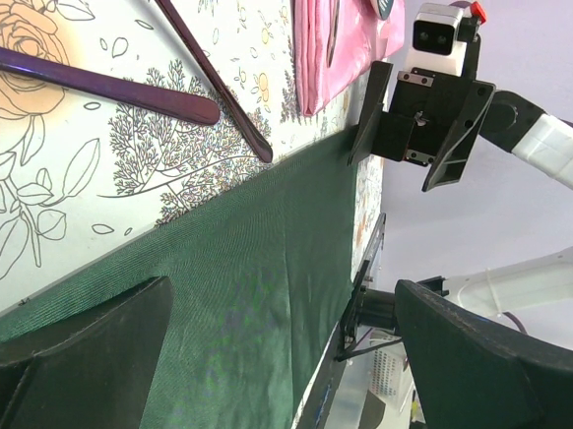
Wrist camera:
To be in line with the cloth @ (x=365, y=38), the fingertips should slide 8.4 centimeters to the right.
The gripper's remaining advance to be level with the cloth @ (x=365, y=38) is 33.4 centimeters.
